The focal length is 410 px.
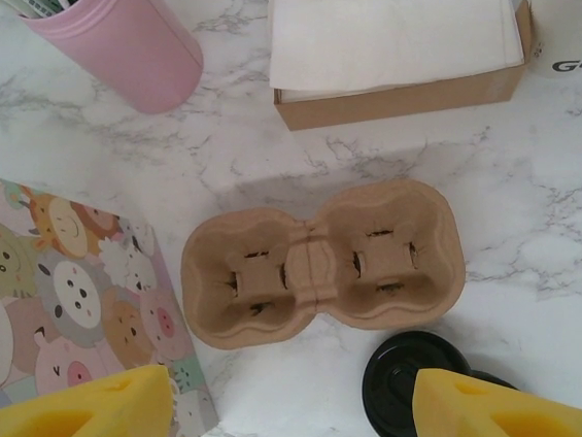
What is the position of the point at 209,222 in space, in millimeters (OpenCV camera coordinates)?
(-67, 3, 333)

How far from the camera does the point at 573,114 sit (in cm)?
35.1

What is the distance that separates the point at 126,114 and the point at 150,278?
8.21 inches

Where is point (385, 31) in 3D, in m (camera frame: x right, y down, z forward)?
(0.084, -0.165, 0.363)

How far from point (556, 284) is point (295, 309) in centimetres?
21.4

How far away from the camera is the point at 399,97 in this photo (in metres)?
0.357

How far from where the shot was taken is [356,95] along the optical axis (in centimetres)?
35.2

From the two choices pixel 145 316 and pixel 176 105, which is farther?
pixel 176 105

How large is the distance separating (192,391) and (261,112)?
27.8 centimetres

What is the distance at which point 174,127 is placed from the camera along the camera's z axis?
452 millimetres

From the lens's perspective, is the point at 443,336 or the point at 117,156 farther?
the point at 117,156

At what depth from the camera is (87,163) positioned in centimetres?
47.2

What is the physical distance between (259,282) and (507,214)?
0.724 ft

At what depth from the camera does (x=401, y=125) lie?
0.387m

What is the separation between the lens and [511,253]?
1.112 feet

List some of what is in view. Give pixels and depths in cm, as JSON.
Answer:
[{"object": "empty brown two-cup carrier", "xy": [322, 263], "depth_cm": 30.0}]

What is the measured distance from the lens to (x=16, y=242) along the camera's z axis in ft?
0.814
